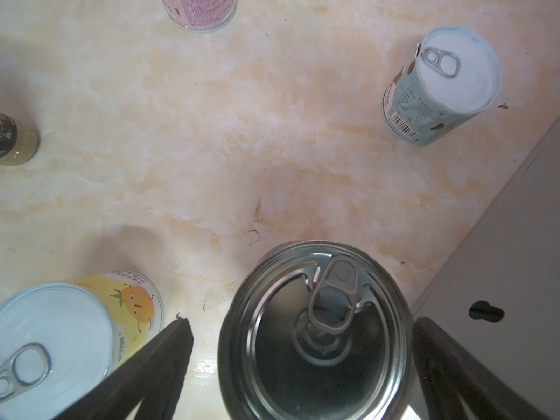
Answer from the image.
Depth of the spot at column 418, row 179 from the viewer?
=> The depth is 0.225 m.
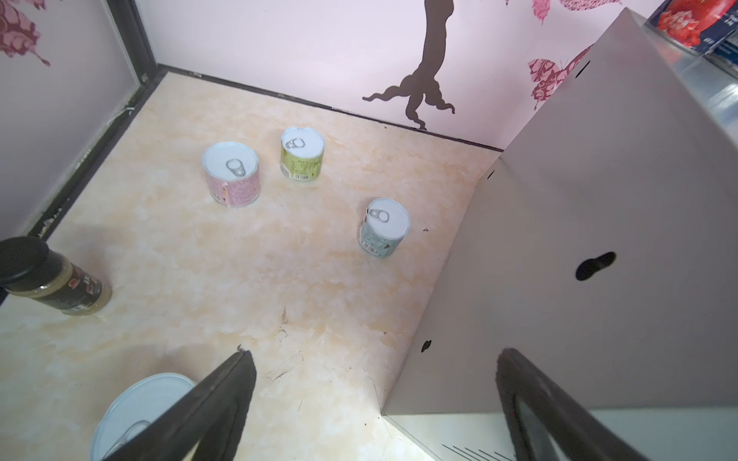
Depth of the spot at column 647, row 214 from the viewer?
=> The depth is 0.136 m.
